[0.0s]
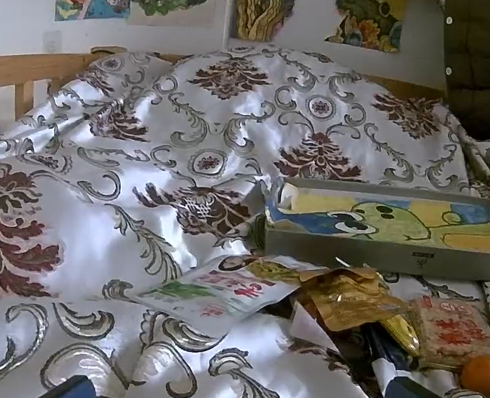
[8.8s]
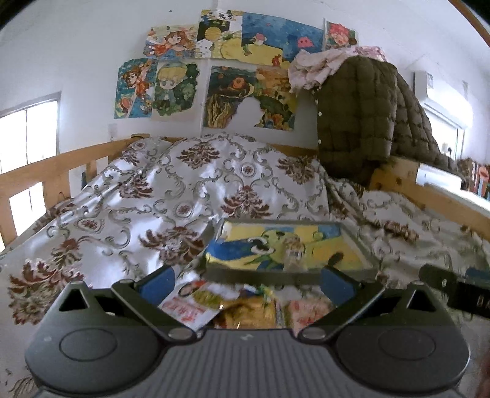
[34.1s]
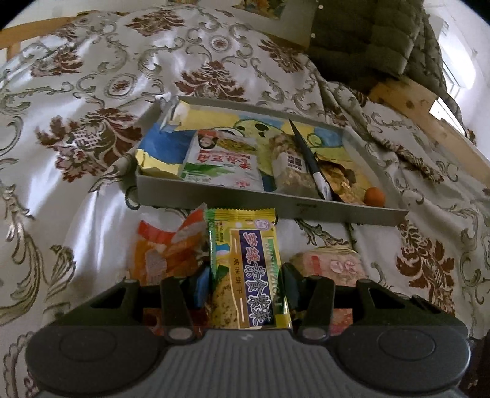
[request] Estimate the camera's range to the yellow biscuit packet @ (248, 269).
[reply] ~0.143 m
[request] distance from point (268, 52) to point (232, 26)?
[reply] ~0.146 m
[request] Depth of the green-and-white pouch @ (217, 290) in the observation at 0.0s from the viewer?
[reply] ~0.339 m
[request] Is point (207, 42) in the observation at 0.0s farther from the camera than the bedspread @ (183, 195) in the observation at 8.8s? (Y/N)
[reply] Y
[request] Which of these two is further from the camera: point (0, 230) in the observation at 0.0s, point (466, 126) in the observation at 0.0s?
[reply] Point (466, 126) in the observation at 0.0s
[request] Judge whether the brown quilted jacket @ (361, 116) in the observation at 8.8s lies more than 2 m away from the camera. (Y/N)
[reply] N
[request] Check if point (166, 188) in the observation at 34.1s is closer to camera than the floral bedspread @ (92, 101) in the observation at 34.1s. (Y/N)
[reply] Y
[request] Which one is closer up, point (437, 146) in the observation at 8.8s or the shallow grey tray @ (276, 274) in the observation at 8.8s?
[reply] The shallow grey tray @ (276, 274) in the observation at 8.8s
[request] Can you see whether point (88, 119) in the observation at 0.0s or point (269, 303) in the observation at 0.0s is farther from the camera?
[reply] Point (88, 119) in the observation at 0.0s
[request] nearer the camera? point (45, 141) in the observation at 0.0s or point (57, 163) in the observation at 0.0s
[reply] Point (57, 163) in the observation at 0.0s
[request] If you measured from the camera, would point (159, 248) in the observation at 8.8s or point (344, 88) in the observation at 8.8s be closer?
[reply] Point (159, 248) in the observation at 8.8s
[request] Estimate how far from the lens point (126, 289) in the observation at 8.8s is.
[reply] ~0.082 m
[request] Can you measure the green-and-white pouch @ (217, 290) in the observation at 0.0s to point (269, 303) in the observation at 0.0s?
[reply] ~0.042 m
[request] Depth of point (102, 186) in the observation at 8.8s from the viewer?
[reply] ~0.568 m
